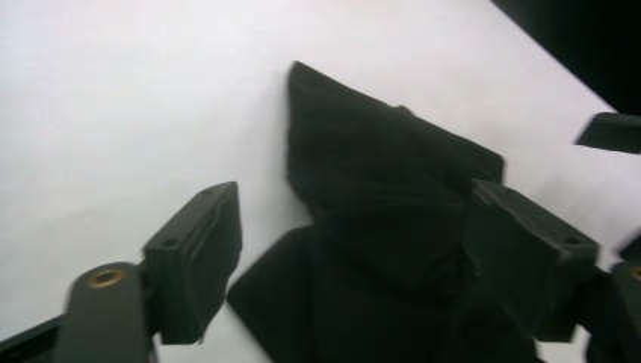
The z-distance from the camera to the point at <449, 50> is 371 millimeters.
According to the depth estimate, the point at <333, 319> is 162 millimeters from the camera.
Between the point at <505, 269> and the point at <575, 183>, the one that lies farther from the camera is the point at <575, 183>.
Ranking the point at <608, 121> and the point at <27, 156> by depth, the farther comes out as the point at <608, 121>.
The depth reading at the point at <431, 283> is 174 millimeters.
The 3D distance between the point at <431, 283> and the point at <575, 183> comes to 227 millimeters.
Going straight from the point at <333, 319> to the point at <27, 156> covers 177 millimeters.
